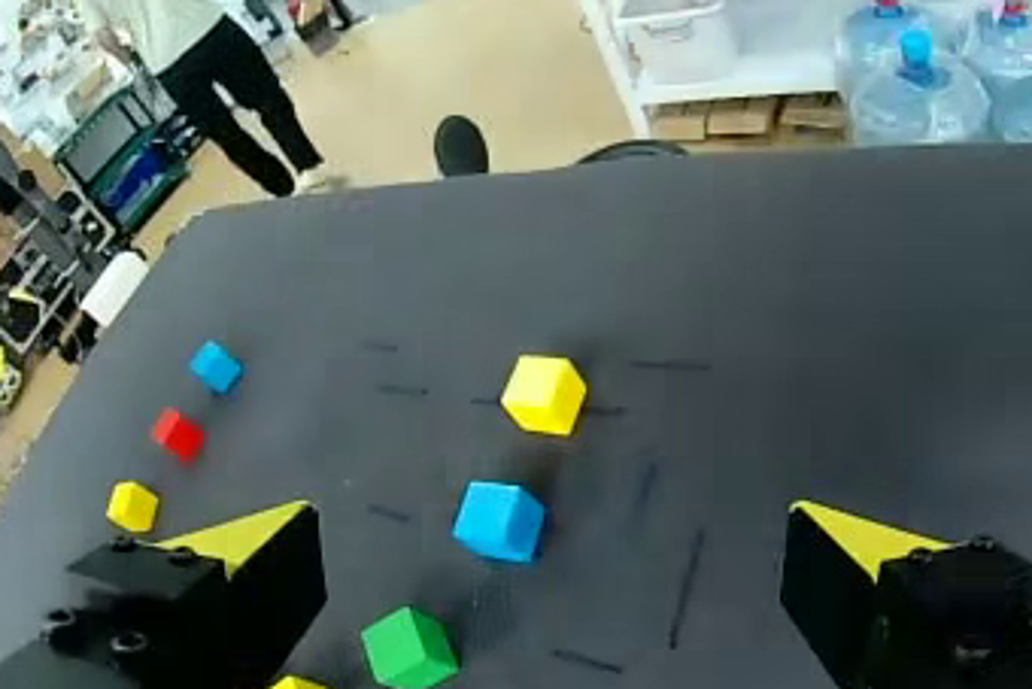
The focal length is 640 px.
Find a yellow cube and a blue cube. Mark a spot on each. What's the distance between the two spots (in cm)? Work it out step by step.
Yellow cube: pixel (544, 393), depth: about 32.7 cm
Blue cube: pixel (499, 523), depth: about 28.1 cm
Difference across the image: about 5.8 cm
Depth difference = 32.7 - 28.1 = 4.6 cm
Total distance = sqrt(difference across the image^2 + depth difference^2) = sqrt(5.8^2 + 4.6^2) = 7.4 cm
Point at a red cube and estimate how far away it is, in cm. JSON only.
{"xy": [174, 432], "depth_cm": 43.8}
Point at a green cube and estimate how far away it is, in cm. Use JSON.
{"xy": [411, 657], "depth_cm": 24.8}
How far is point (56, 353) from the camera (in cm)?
271.0
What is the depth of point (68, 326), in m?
2.596
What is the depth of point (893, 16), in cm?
112.0
